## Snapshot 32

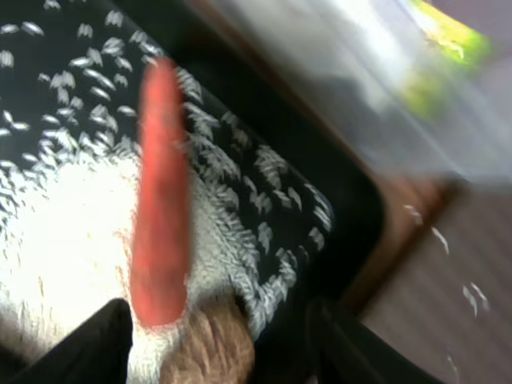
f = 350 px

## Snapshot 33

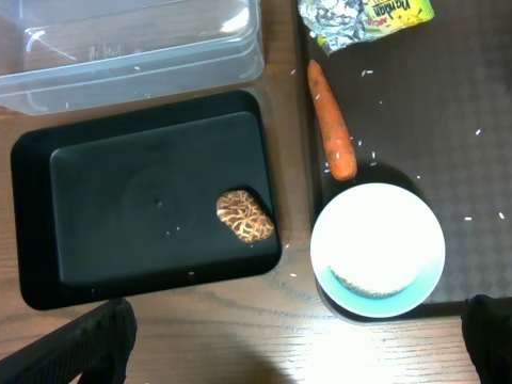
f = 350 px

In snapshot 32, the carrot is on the left.
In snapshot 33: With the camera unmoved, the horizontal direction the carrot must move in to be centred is left.
